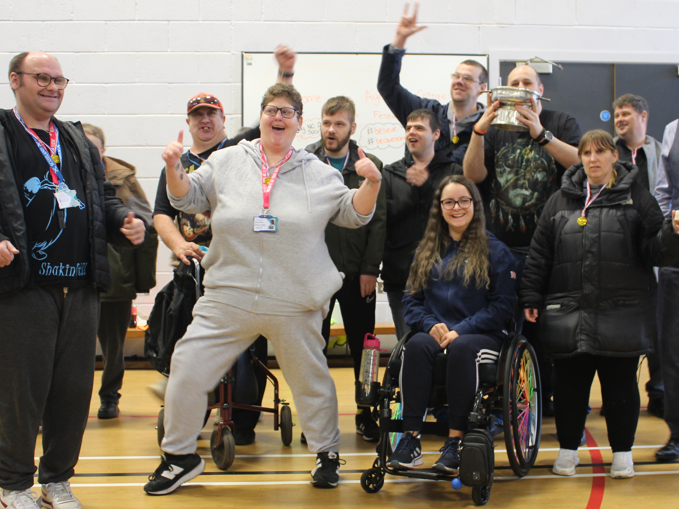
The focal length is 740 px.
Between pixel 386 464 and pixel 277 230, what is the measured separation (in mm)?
885

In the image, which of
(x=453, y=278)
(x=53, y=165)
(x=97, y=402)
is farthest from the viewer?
(x=97, y=402)

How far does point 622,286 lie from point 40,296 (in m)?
1.96

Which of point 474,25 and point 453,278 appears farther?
point 474,25

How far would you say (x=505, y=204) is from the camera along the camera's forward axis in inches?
123

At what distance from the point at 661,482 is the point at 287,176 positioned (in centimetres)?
177

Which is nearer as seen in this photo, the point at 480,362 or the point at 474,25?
the point at 480,362

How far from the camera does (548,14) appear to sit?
17.4 ft

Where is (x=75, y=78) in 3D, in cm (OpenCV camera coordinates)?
(-185, -124, 523)

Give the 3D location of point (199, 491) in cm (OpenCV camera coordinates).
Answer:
(-50, 84, 268)

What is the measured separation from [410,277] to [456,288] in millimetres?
196

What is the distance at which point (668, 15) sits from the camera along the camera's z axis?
5.35m

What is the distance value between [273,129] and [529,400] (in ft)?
4.51

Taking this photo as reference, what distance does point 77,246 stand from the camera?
2.32 meters

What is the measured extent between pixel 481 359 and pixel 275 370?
8.56 feet

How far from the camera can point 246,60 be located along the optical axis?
205 inches

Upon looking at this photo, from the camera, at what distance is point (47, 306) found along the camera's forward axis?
2258 millimetres

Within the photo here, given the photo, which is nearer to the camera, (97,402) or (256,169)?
(256,169)

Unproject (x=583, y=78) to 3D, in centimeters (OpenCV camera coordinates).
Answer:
(177, -128, 528)

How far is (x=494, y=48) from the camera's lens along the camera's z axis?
530 centimetres

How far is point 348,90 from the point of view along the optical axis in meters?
5.23

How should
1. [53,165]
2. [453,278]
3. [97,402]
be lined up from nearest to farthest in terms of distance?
[53,165]
[453,278]
[97,402]

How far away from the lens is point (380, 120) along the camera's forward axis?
5263mm
